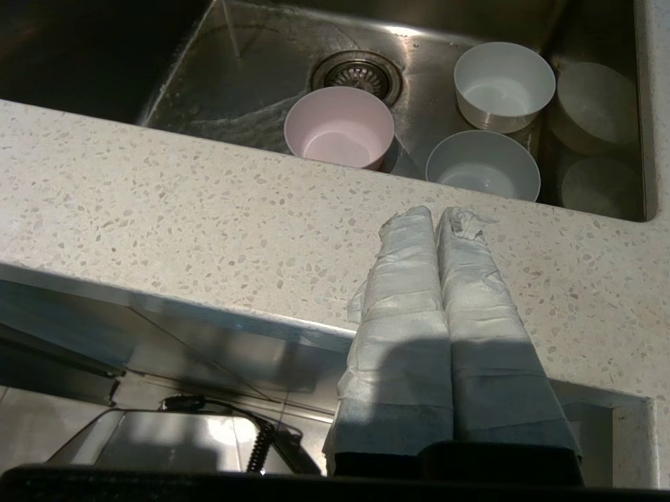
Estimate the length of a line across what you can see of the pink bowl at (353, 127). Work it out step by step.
True span ≈ 13.4 cm
Endpoints: (287, 115), (393, 135)
Span in the image = √((393 - 287)² + (135 - 115)²) = 108 px
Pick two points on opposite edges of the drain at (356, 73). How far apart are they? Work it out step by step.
True span ≈ 11.9 cm
Endpoints: (317, 65), (401, 83)
Span in the image = √((401 - 317)² + (83 - 65)²) = 86 px
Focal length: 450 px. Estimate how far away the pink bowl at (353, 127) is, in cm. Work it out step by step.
Depth = focal length · true span / span in the image = 450 · 13.4 / 108 = 55.8 cm
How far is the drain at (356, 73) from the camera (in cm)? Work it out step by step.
Depth = focal length · true span / span in the image = 450 · 11.9 / 86 = 62.3 cm
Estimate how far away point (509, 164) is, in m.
0.547
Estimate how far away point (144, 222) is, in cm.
22.3
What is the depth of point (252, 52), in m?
0.633
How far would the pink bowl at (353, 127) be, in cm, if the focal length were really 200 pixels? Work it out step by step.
Depth = focal length · true span / span in the image = 200 · 13.4 / 108 = 24.8 cm
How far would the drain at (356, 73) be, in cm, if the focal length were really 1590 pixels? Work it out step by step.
Depth = focal length · true span / span in the image = 1590 · 11.9 / 86 = 220.0 cm
